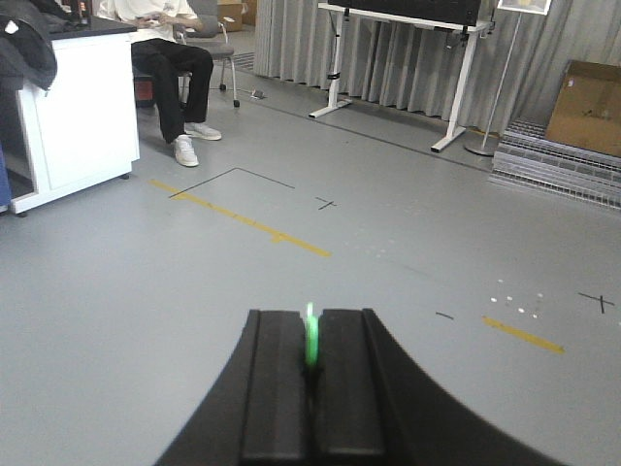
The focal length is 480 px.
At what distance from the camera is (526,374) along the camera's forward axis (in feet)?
5.123

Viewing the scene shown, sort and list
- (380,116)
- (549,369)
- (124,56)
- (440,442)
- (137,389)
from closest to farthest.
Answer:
(440,442) < (137,389) < (549,369) < (124,56) < (380,116)

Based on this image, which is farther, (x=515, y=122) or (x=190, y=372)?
(x=515, y=122)

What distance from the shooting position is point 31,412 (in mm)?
1259

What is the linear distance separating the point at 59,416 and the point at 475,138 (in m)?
3.287

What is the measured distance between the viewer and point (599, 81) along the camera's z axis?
2.851 meters

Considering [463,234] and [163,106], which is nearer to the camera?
[463,234]

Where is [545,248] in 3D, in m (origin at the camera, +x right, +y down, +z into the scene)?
(1.122, 0.145, 2.304)

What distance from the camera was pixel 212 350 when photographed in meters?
1.508

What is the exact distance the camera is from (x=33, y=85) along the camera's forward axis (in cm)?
192.6

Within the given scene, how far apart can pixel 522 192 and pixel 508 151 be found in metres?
0.355

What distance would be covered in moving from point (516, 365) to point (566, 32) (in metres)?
2.745

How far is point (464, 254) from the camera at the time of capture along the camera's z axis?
7.140 feet

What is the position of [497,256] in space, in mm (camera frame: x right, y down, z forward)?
(848, 178, 2188)

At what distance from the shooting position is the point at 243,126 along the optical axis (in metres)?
3.419

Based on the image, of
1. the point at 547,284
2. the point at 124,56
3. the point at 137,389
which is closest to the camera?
the point at 137,389

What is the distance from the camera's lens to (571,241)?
2.388 m

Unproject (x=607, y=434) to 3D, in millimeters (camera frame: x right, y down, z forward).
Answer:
(853, 623, 1383)

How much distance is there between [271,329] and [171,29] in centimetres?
349.4

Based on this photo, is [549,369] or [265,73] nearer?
[549,369]

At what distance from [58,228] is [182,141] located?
0.946 meters

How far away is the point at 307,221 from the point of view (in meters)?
2.300

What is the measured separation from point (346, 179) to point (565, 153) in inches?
56.54
